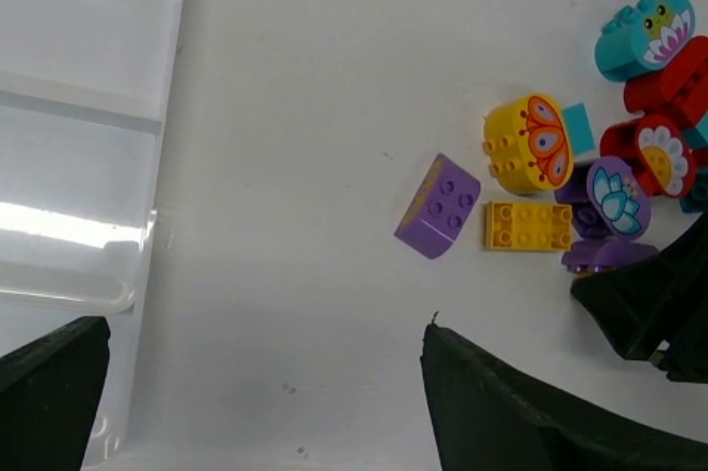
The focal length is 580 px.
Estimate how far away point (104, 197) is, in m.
0.323
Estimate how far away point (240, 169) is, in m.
0.347
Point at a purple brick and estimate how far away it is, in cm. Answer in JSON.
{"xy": [441, 205], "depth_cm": 36.1}
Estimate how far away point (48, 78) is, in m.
0.312
